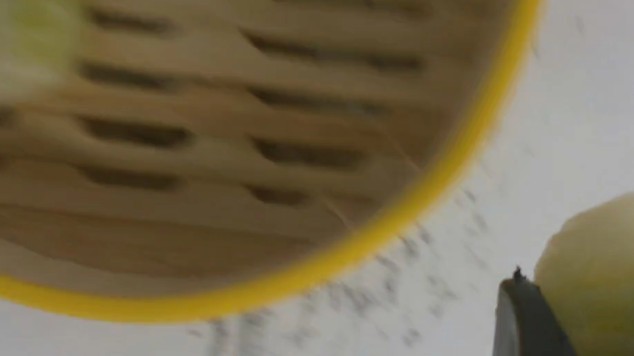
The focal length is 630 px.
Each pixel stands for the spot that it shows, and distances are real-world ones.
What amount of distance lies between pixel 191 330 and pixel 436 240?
91mm

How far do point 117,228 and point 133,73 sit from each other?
0.046m

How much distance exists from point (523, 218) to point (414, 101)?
0.069m

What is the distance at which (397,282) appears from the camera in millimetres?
221

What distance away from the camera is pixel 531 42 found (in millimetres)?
213

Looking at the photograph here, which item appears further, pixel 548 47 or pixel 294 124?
pixel 548 47

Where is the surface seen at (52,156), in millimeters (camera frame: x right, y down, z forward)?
(-77, -6, 187)

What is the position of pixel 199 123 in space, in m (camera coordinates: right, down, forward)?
(-0.034, -0.016, 0.184)

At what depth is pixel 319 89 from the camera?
0.599 ft

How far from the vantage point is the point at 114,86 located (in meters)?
0.182

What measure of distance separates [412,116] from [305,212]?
43 millimetres

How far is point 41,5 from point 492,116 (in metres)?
0.124

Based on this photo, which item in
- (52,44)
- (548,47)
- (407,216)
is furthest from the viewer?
(548,47)

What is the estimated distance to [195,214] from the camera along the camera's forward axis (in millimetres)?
189

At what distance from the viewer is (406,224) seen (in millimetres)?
155

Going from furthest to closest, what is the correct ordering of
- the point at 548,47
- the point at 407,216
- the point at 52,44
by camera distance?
the point at 548,47 → the point at 52,44 → the point at 407,216

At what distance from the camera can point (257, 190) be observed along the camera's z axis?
18.8 cm

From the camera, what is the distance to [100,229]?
0.191 metres

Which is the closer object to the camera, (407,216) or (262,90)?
(407,216)

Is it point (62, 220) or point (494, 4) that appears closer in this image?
point (494, 4)

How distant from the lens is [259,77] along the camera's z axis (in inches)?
7.16

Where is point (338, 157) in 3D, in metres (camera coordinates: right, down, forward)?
(0.006, -0.006, 0.186)

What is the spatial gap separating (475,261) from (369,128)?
71 mm
